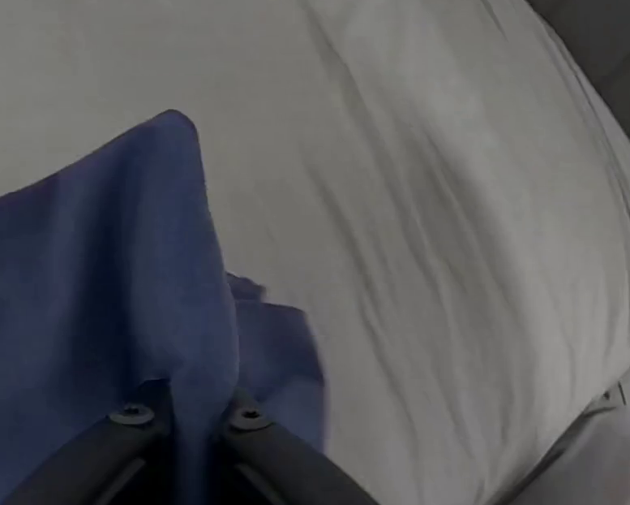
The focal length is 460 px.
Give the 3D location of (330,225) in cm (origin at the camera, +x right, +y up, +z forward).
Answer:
(1.1, 1.8, 31.7)

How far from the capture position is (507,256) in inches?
15.77

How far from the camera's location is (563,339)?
392mm

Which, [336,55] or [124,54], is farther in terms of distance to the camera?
[336,55]

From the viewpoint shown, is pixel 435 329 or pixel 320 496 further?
pixel 435 329

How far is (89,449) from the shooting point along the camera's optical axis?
7.6 centimetres

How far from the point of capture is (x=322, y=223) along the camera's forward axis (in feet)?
1.030

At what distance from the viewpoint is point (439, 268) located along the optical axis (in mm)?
351

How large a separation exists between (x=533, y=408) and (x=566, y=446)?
68mm

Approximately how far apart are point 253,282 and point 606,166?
57.7cm

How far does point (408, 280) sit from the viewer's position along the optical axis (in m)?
0.330

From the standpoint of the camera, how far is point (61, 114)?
0.243 m

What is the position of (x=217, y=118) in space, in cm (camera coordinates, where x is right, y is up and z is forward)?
(-6.6, 9.2, 30.5)

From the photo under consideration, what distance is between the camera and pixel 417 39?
494 millimetres

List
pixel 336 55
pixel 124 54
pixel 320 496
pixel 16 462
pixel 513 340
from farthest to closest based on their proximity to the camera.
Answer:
pixel 336 55, pixel 513 340, pixel 124 54, pixel 16 462, pixel 320 496

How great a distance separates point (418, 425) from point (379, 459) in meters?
0.038

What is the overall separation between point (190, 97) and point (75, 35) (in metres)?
0.098

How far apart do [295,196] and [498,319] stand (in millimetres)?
193

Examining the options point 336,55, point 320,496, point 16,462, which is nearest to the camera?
point 320,496

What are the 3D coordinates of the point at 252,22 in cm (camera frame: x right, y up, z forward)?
(-4.9, 20.1, 36.9)

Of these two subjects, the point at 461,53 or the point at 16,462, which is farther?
the point at 461,53

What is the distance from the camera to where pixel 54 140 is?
234mm

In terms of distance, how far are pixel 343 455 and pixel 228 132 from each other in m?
0.218
